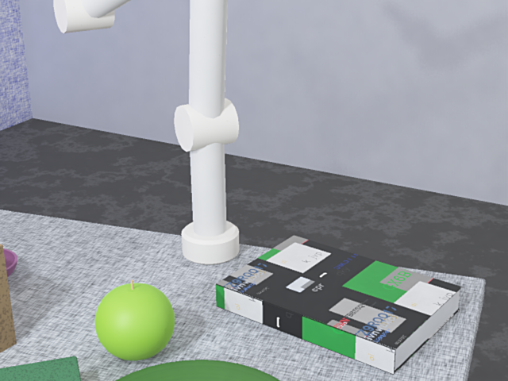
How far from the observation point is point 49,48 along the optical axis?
14.118 feet

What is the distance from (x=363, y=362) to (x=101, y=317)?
0.275 m

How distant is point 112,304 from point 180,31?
312.6cm

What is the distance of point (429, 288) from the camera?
972 mm

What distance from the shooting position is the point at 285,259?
1.044 metres

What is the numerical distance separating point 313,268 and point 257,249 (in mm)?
134

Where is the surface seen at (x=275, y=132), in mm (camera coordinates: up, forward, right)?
(260, 3808, 97)

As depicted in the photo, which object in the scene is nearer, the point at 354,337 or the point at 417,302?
the point at 354,337

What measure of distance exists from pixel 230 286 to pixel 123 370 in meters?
0.164

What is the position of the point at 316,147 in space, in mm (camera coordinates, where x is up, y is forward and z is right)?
(189, 3732, 272)

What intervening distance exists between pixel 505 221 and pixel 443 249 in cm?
36.3

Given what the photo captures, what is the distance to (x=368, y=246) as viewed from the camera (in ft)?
10.068

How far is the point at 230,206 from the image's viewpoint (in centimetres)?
341.3

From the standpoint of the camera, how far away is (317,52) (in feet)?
11.715

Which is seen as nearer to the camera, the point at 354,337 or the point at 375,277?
the point at 354,337

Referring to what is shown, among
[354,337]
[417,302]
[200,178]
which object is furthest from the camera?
[200,178]

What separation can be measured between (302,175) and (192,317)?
9.048 feet

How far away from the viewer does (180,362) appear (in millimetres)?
851

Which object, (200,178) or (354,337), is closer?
(354,337)

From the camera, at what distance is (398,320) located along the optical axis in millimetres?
909

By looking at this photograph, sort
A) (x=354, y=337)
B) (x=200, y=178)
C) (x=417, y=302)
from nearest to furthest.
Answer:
(x=354, y=337)
(x=417, y=302)
(x=200, y=178)

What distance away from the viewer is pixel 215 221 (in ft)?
3.569

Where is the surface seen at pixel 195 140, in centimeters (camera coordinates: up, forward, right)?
(6.0, 102.9, -7.0)
